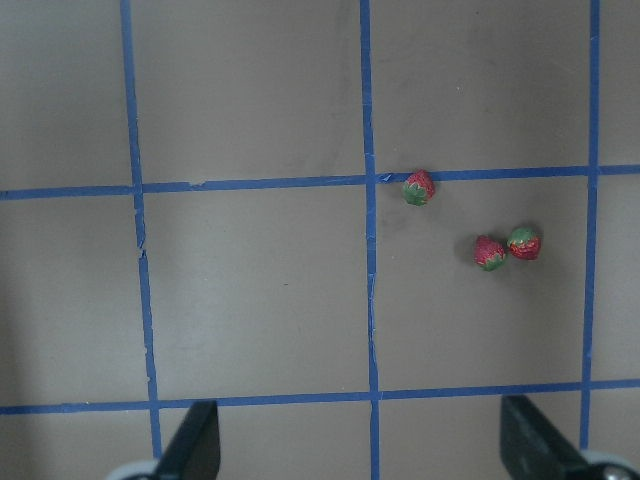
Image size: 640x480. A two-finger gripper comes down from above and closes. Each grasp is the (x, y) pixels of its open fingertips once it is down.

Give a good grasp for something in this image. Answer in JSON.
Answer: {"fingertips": [[510, 222], [528, 265]]}

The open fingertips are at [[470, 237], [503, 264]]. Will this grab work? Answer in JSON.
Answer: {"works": true}

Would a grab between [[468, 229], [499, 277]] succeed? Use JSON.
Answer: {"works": true}

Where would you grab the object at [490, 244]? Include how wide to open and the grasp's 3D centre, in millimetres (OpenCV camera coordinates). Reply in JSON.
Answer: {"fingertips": [[475, 277], [494, 229]], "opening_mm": 53, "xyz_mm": [173, 13, 491]}

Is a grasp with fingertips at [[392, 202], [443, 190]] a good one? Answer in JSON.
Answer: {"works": true}

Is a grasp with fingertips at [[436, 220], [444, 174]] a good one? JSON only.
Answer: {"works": false, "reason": "slips"}

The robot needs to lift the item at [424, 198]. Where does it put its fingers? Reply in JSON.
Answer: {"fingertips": [[416, 160], [416, 214]]}

